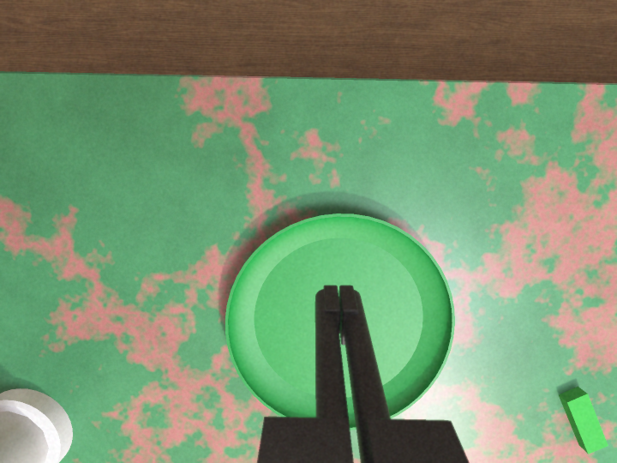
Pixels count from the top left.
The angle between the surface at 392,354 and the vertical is 90°.
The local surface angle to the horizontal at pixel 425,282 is 23°.
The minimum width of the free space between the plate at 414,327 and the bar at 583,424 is 5.2 inches.
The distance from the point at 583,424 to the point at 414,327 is 7.6 inches.
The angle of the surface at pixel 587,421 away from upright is 90°.
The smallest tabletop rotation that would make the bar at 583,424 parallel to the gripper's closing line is 63°.
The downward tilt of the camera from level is 81°.
